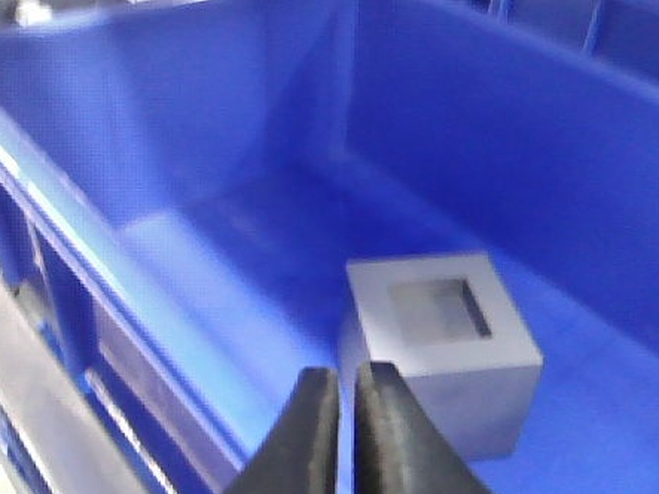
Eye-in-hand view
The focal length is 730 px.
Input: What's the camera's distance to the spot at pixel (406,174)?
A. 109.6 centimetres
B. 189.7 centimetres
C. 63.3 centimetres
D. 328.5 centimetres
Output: C
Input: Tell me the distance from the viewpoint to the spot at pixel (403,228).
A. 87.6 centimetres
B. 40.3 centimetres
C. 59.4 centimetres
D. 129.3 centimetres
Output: C
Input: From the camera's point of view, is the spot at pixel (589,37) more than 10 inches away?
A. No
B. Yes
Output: B
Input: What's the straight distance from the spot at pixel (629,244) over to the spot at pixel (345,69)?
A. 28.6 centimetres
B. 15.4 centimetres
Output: A
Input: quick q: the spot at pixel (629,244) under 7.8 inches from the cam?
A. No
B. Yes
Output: A
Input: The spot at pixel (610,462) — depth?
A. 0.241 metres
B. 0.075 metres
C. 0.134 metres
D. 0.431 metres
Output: D
